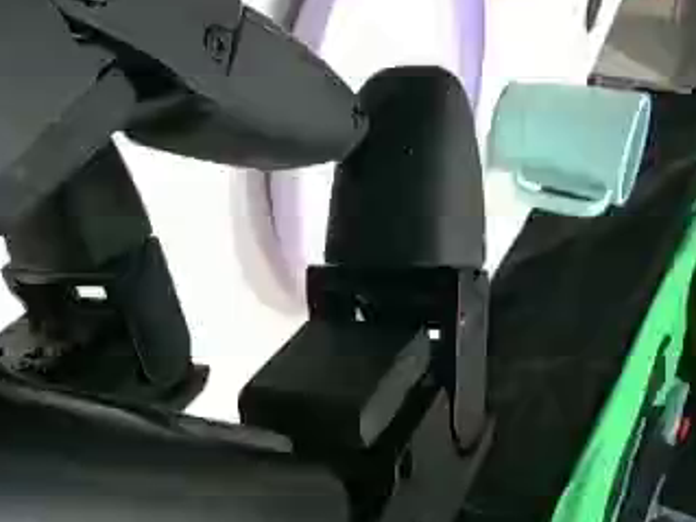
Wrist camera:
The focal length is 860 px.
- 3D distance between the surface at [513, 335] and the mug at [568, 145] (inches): 18
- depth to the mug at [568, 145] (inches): 23
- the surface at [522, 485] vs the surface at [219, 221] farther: surface at [522, 485]
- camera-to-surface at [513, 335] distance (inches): 40
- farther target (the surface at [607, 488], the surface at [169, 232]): surface at [607, 488]
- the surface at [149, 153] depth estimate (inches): 11
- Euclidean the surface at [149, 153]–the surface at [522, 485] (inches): 29
